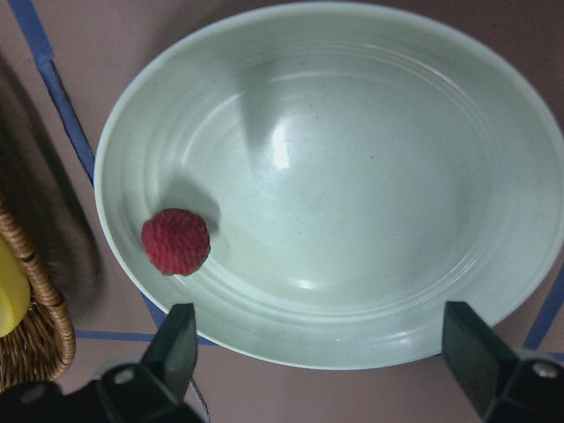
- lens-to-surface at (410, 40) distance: 12.8 cm.
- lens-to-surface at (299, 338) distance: 24.1 cm.
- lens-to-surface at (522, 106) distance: 13.7 cm.
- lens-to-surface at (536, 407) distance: 8.3 cm.
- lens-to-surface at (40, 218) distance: 22.4 cm.
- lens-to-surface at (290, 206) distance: 19.2 cm.
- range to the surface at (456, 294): 20.6 cm.
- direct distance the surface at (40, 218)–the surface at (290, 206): 14.0 cm.
